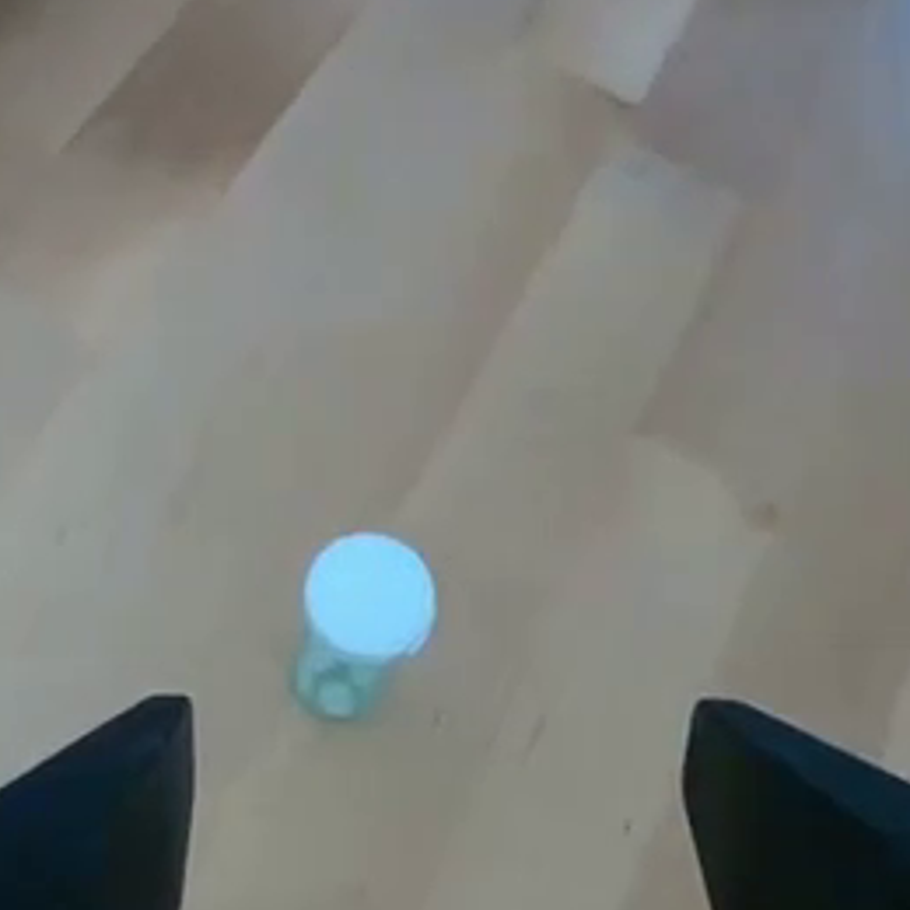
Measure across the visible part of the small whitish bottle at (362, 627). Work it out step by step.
Actual size ≈ 2.3 cm
Endpoints: (310, 620), (425, 636)
Size in pixels = sqrt((425 - 310)^2 + (636 - 620)^2) = 116 px
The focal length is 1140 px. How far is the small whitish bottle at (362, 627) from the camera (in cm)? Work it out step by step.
Distance from the camera = focal length * actual size / size in pixels = 1140 * 2.3 / 116 = 22.6 cm
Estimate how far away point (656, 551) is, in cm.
31.0
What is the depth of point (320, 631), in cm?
22.5
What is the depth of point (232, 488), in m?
0.301
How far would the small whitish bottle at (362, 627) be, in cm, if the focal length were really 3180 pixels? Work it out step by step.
Distance from the camera = focal length * actual size / size in pixels = 3180 * 2.3 / 116 = 63.1 cm
